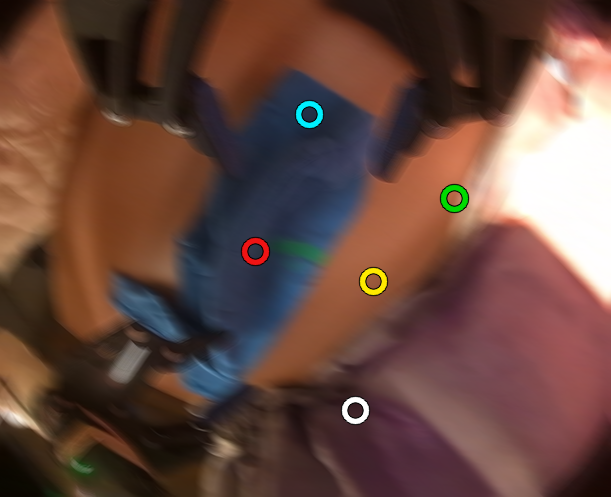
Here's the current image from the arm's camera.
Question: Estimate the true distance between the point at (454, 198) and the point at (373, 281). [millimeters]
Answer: 177 mm

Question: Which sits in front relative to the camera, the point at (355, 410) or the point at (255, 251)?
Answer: the point at (255, 251)

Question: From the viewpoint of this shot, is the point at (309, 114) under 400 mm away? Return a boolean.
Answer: true

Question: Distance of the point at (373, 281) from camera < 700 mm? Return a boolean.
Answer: true

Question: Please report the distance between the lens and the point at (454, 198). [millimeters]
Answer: 291 mm

